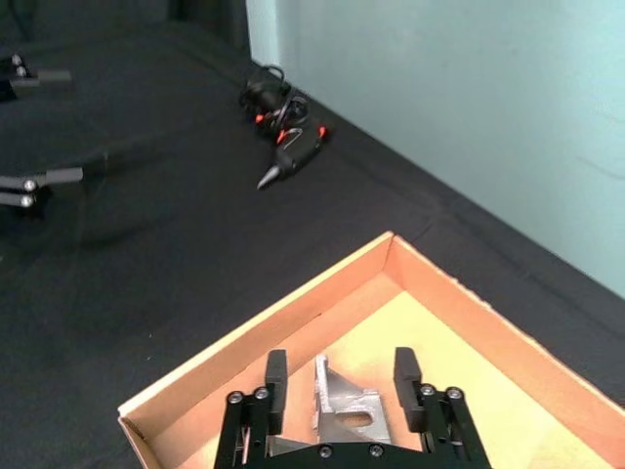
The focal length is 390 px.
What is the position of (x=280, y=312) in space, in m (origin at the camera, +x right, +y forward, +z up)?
(-0.019, 0.233, -0.047)

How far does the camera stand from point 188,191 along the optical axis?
1.165 ft

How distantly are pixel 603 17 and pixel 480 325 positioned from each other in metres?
0.44

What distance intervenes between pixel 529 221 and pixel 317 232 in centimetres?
47.0

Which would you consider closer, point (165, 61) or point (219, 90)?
point (219, 90)

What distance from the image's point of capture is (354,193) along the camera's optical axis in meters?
0.37

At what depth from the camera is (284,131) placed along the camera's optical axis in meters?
0.39

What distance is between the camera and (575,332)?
0.28 meters

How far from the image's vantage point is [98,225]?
1.040 feet

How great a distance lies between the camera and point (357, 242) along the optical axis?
0.33m

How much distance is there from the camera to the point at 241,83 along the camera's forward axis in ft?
1.66

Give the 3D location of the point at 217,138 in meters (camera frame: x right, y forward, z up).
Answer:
(-0.103, 0.417, 0.105)

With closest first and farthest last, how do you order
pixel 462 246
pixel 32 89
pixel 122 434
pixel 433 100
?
pixel 122 434
pixel 32 89
pixel 462 246
pixel 433 100

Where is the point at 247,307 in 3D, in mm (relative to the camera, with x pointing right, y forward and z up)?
(-46, 276, -52)

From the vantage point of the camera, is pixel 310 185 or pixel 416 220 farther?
pixel 310 185

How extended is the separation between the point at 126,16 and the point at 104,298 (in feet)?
1.99

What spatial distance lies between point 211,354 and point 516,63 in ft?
1.88

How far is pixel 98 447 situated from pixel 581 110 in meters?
0.63

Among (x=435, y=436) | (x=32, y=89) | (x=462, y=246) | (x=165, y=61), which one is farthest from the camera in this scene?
(x=165, y=61)

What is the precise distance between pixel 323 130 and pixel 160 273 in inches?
9.05

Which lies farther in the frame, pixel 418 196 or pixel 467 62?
pixel 467 62

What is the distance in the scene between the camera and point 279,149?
37.2 centimetres

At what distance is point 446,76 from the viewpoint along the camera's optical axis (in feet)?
2.10
